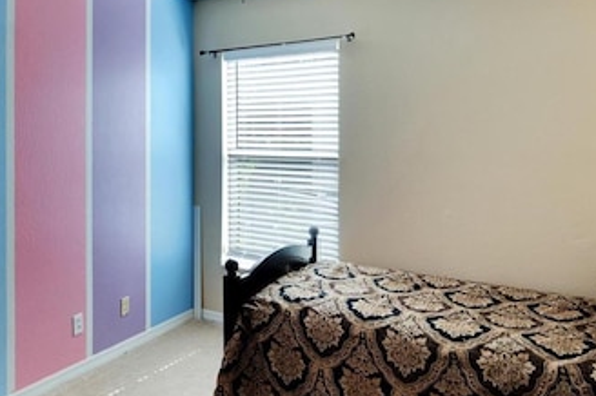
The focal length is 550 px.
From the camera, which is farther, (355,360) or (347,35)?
(347,35)

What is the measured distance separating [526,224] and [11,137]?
9.14 feet

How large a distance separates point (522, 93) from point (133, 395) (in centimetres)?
268

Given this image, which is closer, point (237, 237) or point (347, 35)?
point (347, 35)

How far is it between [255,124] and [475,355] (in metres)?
2.17

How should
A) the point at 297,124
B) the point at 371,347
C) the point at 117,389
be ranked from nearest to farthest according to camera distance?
1. the point at 371,347
2. the point at 117,389
3. the point at 297,124

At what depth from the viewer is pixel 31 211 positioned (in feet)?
9.25

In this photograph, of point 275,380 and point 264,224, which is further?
point 264,224

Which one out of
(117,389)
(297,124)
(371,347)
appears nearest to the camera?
(371,347)

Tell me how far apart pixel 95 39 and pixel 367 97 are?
1.75 meters

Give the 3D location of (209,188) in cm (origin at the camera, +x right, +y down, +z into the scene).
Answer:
(-68, -8, 415)

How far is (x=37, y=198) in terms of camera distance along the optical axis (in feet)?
9.33

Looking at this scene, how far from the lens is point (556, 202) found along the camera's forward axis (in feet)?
10.4

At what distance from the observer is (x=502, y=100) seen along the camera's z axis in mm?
3223

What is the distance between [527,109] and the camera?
3.18m

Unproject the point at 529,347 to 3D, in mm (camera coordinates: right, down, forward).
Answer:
(864, 560, 2406)

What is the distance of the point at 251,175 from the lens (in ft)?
13.2

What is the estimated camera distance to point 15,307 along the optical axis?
278 centimetres

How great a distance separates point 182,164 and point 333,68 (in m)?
1.32

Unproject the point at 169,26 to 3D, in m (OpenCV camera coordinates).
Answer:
(-0.93, -1.25, 3.80)

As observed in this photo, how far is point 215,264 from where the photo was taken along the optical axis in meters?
4.23

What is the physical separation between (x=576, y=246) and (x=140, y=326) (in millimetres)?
2614

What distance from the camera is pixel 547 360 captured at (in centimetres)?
233
